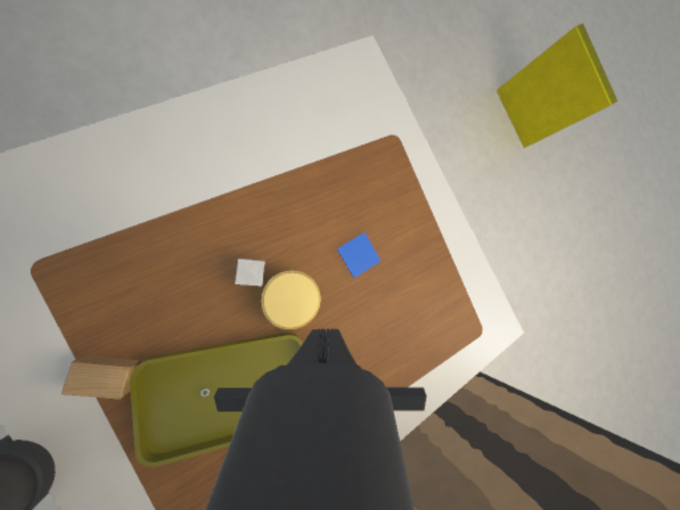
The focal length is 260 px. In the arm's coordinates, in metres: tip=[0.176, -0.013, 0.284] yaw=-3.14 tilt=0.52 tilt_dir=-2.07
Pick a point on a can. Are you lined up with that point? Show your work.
Can: pixel (291, 299)
Where the gripper would land: (295, 302)
Gap right in the picture ≈ -0.005 m
Gap up in the picture ≈ 0.005 m
Picture right, in the arm's axes = (cos(yaw), sin(yaw)) = (cos(-3.14), sin(-3.14)) = (-1.000, -0.002)
Picture up, in the arm's axes = (-sin(yaw), cos(yaw)) = (0.002, -1.000)
Move = gap right × picture right + gap up × picture up = -0.005 × (-1.000, -0.002) + 0.005 × (0.002, -1.000) = (0.005, -0.005) m
New position = tip + move = (0.176, -0.013) + (0.005, -0.005) = (0.181, -0.018) m
Length of the move = √(0.005² + (-0.005)²) = 0.007 m
Lined up (within 0.02 m)? 0.007 < 0.02, so yes
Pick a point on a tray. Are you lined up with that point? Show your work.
Tray: pixel (181, 403)
Where the gripper would land: (295, 302)
Gap right in the picture ≈ -0.150 m
Gap up in the picture ≈ -0.134 m
Picture right, in the arm's axes = (cos(yaw), sin(yaw)) = (cos(-3.14), sin(-3.14)) = (-1.000, -0.002)
Picture up, in the arm's axes = (-sin(yaw), cos(yaw)) = (0.002, -1.000)
Move = gap right × picture right + gap up × picture up = -0.150 × (-1.000, -0.002) + (-0.134) × (0.002, -1.000) = (0.150, 0.134) m
New position = tip + move = (0.176, -0.013) + (0.150, 0.134) = (0.326, 0.121) m
Length of the move = √(0.150² + 0.134²) = 0.201 m
Lined up (within 0.02 m)? 0.201 ≥ 0.02, so no
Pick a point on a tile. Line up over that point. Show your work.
Tile: pixel (359, 255)
Where the gripper would land: (295, 302)
Gap right in the picture ≈ 0.109 m
Gap up in the picture ≈ 0.072 m
Picture right, in the arm's axes = (cos(yaw), sin(yaw)) = (cos(-3.14), sin(-3.14)) = (-1.000, -0.002)
Picture up, in the arm's axes = (-sin(yaw), cos(yaw)) = (0.002, -1.000)
Move = gap right × picture right + gap up × picture up = 0.109 × (-1.000, -0.002) + 0.072 × (0.002, -1.000) = (-0.109, -0.072) m
New position = tip + move = (0.176, -0.013) + (-0.109, -0.072) = (0.067, -0.085) m
Length of the move = √((-0.109)² + (-0.072)²) = 0.131 m
Lined up to begin with (within 0.02 m)? 0.131 ≥ 0.02, so no
